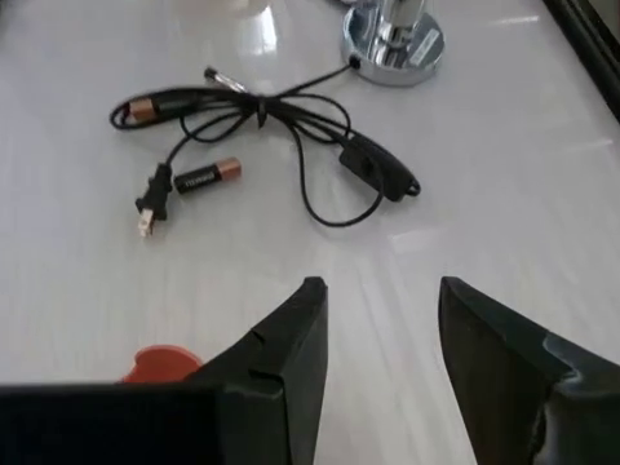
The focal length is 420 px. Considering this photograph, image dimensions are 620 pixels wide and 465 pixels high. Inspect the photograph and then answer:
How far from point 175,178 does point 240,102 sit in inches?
3.36

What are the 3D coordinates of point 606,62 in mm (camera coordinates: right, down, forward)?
(299, -172, 397)

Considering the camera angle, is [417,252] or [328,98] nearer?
[417,252]

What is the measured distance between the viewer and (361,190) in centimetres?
33.8

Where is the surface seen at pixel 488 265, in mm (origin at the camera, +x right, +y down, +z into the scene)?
(138, 25, 316)

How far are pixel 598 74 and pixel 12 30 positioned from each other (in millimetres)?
546

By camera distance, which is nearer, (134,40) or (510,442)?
(510,442)

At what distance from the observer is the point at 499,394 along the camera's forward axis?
7.4 cm

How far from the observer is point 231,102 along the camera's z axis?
0.357m

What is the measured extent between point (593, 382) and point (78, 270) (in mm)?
317

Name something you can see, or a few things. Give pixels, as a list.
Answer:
- thin cord (301, 159)

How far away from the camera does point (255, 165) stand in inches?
13.50

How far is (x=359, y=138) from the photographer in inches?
13.03

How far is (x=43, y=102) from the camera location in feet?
1.179

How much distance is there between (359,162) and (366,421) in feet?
0.611

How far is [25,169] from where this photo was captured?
1.095 feet

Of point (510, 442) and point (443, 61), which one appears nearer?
point (510, 442)

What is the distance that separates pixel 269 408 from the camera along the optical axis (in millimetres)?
49
